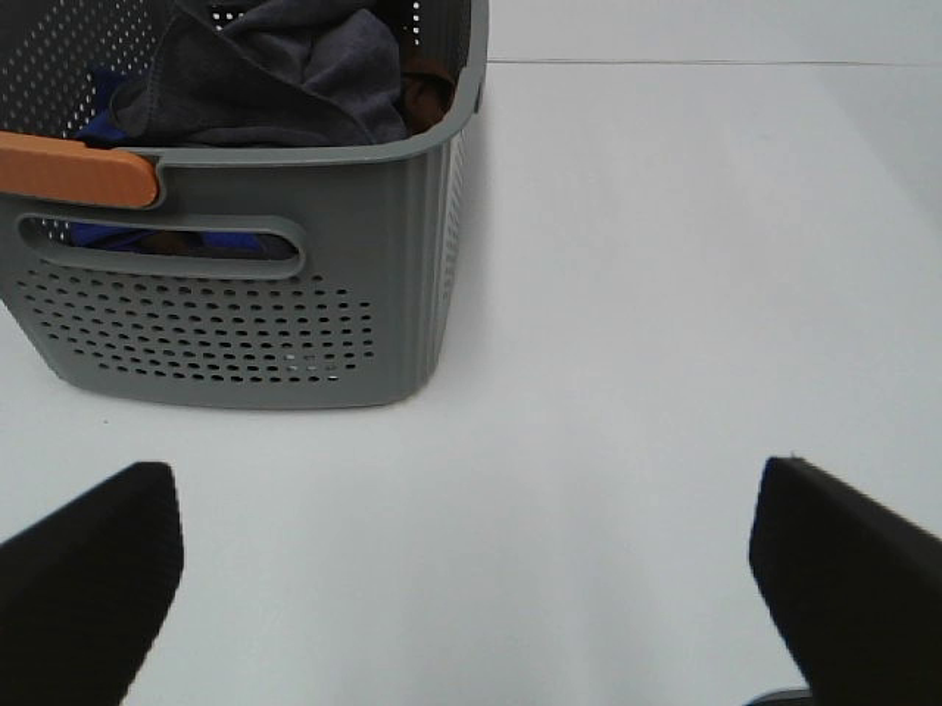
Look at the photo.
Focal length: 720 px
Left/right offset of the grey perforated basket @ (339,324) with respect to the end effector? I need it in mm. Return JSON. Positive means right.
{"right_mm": -61}
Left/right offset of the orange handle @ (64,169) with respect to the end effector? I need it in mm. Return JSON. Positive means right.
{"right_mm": -149}
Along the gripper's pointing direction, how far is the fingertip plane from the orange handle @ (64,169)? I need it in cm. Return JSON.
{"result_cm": 17.7}
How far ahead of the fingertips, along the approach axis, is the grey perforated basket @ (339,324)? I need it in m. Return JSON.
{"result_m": 0.238}
